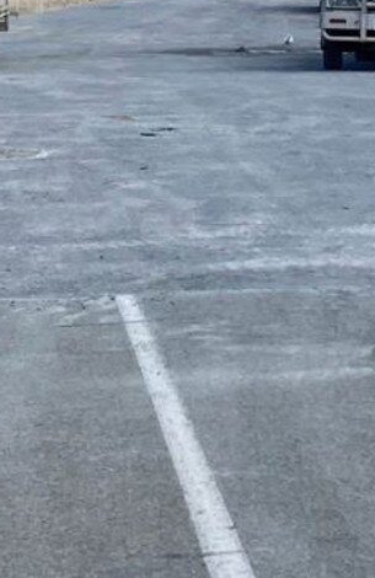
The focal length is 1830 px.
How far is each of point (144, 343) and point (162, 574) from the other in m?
3.61

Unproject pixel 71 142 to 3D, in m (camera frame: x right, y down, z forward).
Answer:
(-1.19, -1.51, 18.85)

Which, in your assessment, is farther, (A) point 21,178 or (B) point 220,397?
(A) point 21,178

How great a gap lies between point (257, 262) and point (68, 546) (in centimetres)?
576

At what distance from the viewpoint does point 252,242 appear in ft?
42.5

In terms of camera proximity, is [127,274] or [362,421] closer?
[362,421]

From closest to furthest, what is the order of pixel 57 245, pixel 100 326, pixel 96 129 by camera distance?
pixel 100 326 → pixel 57 245 → pixel 96 129

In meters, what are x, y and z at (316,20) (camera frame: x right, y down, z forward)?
(3.21, -6.68, 45.13)

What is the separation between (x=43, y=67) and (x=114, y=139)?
11657 mm

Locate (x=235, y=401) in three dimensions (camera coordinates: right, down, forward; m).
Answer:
(0.23, 0.53, 8.61)

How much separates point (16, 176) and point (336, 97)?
857 cm

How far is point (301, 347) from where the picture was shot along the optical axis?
383 inches

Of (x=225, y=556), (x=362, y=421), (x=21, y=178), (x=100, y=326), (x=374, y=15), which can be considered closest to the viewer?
(x=225, y=556)

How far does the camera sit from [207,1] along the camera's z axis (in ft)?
180

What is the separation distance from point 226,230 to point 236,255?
0.99 meters

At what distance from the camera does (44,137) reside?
63.4 ft

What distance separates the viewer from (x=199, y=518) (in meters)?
6.91

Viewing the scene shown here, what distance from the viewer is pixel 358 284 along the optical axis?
11.4 metres

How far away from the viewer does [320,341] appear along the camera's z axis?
9.86m

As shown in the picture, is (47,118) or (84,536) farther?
(47,118)

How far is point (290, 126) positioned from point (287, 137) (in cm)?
108

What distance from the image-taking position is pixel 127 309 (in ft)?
35.4

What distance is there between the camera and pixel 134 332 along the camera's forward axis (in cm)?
1015
